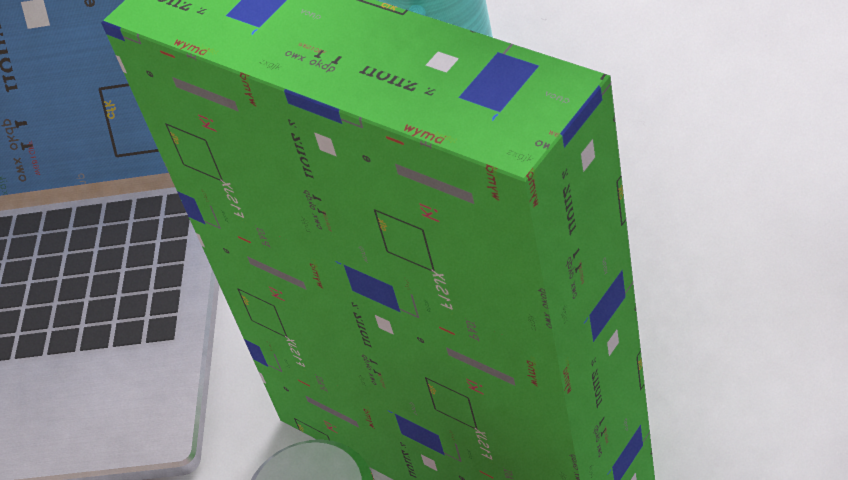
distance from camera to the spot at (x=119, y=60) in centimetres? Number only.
56.6
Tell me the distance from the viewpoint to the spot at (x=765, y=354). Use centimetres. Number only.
72.9
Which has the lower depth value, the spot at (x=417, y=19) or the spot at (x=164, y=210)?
spot at (x=417, y=19)
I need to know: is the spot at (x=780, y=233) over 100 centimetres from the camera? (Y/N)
N
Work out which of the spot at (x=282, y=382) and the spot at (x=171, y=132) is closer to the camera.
spot at (x=171, y=132)
